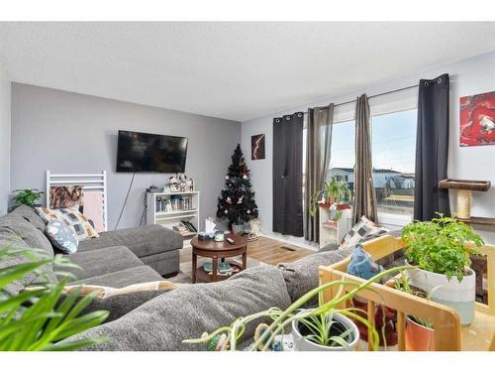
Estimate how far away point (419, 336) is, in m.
0.634
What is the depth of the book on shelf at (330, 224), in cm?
355.2
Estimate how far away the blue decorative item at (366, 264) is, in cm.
85.6
